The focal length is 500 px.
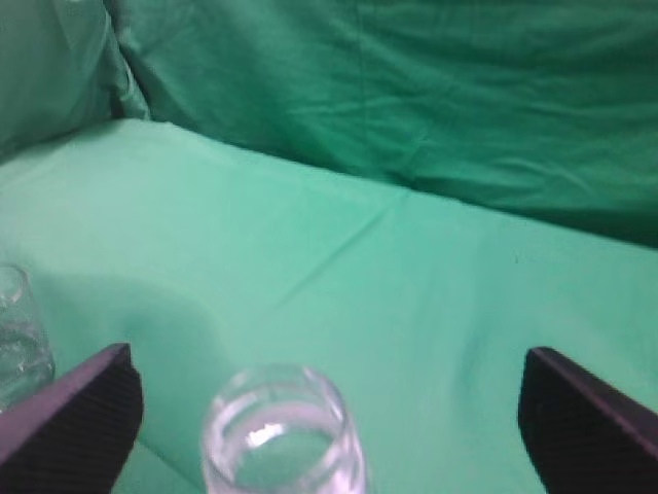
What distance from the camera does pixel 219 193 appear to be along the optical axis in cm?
58.8

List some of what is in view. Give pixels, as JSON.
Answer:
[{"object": "glass", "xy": [19, 341]}]

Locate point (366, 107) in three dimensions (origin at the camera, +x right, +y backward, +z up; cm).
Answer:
(3.8, -54.9, 13.2)

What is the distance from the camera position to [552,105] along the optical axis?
1.410 feet

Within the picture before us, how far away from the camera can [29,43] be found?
2.327 ft

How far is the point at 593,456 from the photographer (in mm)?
89

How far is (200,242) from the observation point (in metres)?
0.503

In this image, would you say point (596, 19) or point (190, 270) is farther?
point (190, 270)

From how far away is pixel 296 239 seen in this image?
0.488m

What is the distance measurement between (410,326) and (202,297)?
0.179 meters

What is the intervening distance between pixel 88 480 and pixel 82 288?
40.1cm

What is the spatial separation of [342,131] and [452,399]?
0.356m

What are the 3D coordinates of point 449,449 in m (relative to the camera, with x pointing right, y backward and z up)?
(0.066, -0.281, -0.122)

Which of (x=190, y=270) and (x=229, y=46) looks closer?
(x=190, y=270)

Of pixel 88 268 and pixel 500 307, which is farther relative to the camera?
pixel 88 268

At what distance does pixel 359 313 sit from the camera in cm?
38.5

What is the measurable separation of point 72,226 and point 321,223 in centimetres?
27.6

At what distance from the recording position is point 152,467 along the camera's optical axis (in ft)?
0.972
